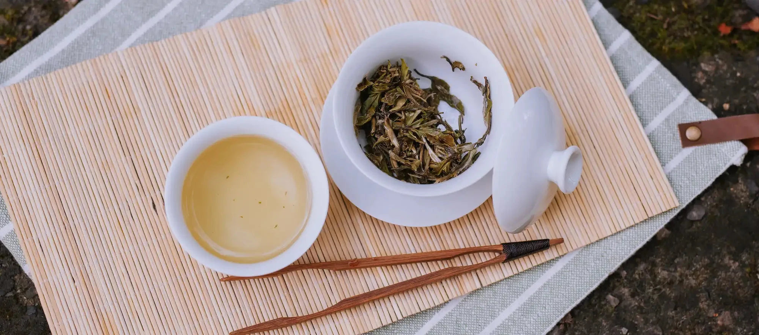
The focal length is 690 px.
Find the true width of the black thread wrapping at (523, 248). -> about 9 mm
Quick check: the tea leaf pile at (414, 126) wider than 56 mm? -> yes
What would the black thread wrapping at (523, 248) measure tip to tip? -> about 29 mm
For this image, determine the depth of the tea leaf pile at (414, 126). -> about 398 mm
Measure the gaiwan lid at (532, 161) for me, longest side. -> about 78 mm
